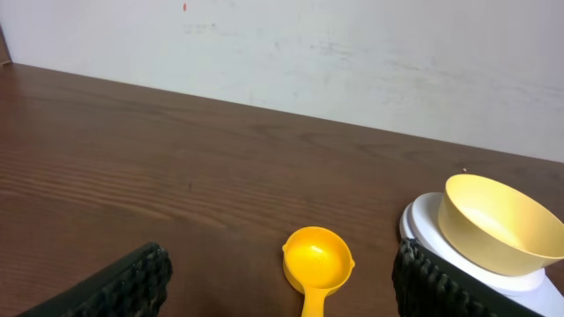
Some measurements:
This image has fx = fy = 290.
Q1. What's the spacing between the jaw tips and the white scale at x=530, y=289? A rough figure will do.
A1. about 31 centimeters

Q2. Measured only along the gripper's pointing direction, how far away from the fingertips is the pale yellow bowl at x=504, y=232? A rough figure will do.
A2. about 19 centimeters

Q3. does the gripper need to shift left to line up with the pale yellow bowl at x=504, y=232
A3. nope

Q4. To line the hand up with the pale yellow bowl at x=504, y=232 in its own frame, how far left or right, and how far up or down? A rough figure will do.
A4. right by 25 centimeters, down by 15 centimeters

